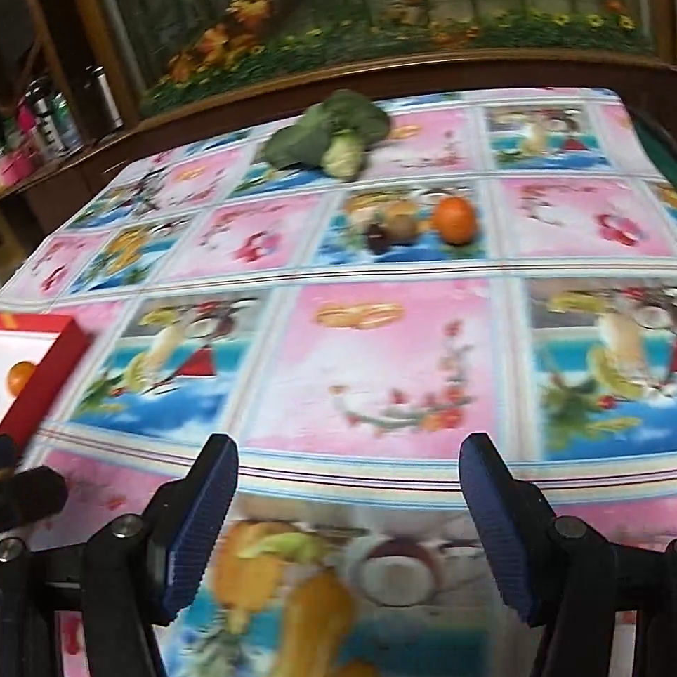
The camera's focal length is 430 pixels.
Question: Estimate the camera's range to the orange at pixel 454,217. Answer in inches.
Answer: Close to 10.4 inches.

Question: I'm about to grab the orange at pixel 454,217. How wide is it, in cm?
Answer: 3.0 centimeters wide.

